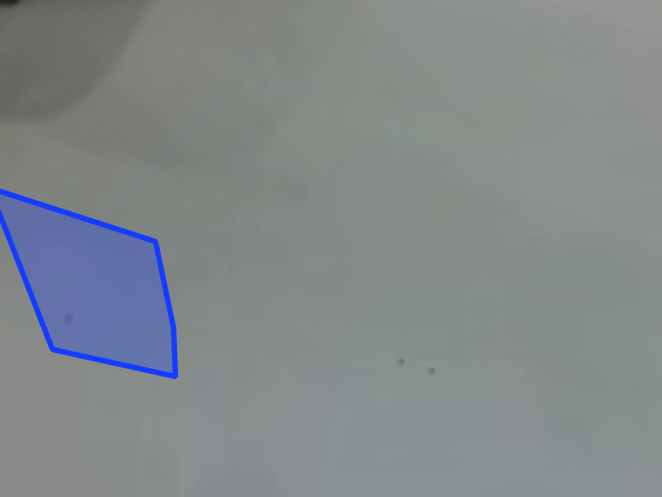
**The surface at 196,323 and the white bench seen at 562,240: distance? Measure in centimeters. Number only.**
12.4

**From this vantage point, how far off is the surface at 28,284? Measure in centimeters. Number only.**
45.4

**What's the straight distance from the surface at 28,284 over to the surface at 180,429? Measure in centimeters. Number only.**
7.0

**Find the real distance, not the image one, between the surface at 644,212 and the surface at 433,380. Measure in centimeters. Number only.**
9.4

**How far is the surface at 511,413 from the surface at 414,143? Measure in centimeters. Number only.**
10.1

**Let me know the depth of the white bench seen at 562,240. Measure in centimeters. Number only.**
46.3

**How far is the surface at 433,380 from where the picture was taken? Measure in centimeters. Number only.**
44.1

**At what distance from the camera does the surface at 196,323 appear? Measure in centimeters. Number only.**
44.9

